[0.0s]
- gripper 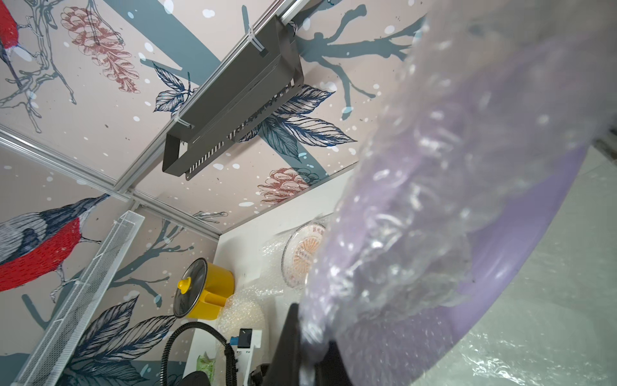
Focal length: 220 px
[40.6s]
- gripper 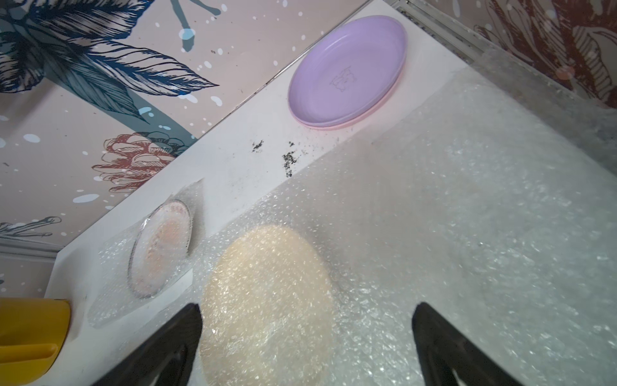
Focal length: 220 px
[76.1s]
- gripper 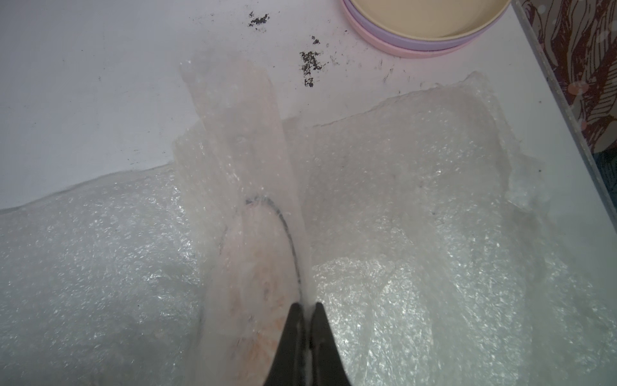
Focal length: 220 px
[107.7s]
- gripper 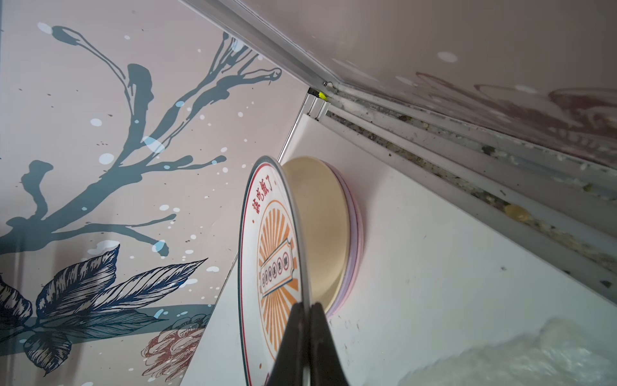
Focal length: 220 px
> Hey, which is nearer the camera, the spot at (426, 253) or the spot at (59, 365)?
the spot at (426, 253)
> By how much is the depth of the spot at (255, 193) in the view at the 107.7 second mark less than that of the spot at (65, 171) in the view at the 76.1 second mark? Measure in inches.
2.5 in
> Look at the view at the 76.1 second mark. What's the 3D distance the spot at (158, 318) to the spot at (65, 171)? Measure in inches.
7.6 in
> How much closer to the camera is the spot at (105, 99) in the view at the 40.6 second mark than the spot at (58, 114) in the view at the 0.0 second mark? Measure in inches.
5.4 in
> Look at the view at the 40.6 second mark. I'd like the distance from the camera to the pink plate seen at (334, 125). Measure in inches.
12.8 in
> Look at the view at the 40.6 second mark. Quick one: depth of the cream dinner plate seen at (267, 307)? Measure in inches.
11.5 in
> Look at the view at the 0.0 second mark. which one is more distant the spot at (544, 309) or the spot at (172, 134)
the spot at (172, 134)
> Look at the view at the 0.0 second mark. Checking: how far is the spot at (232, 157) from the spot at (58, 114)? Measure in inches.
18.2 in
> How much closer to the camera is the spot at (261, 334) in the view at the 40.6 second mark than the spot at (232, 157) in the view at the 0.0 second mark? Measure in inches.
17.1 in
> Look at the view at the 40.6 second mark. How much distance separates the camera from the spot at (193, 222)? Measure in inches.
17.0 in
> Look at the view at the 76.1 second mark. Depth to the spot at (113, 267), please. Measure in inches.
9.0 in
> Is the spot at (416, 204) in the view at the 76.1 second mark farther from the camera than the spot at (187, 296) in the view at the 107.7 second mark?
no
